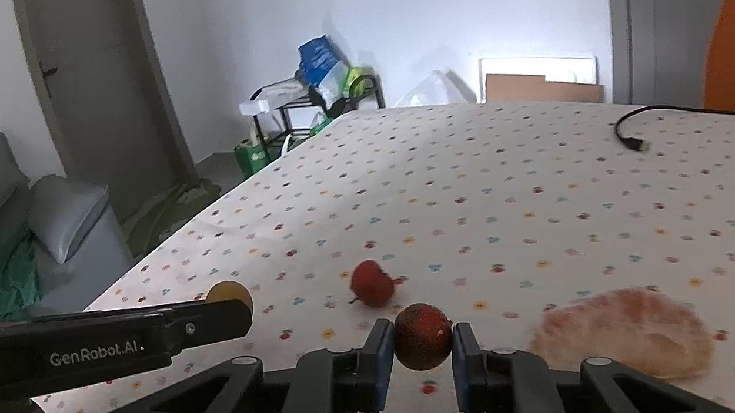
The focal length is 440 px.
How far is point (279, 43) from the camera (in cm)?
196.5
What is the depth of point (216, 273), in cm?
29.1
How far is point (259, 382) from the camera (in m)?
0.08
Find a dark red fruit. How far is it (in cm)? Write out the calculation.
Position in the image: (372, 284)
Opposite edges: (355, 268), (387, 302)
Size in the image = sqrt((387 - 355)^2 + (302 - 268)^2) = 47 px
True size ≈ 2.5 cm
Distance from the camera = focal length * true size / size in the image = 440 * 2.5 / 47 = 23.4 cm
